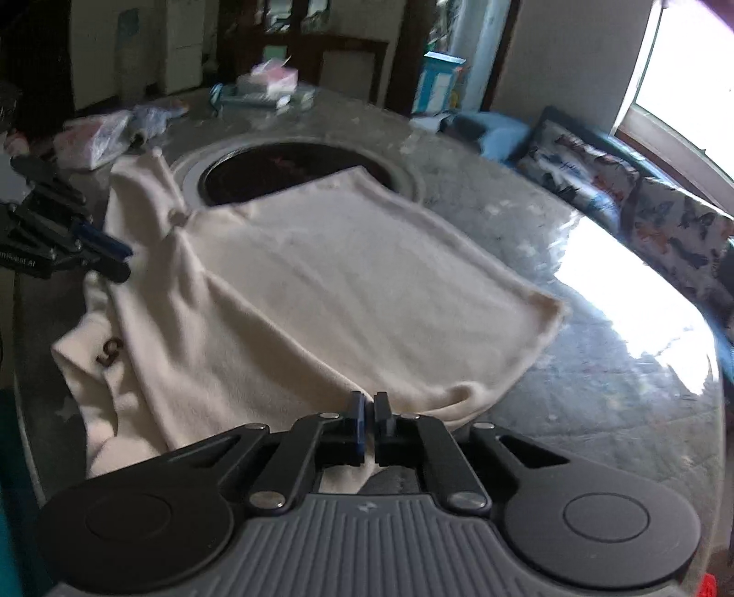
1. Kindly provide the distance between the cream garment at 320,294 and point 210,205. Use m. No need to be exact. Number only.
0.18
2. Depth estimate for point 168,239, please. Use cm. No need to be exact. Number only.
24
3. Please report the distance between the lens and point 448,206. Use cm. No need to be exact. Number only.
38
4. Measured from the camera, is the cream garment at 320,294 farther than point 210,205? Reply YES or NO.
NO
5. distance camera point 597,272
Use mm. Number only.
356
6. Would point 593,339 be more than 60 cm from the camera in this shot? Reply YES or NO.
NO
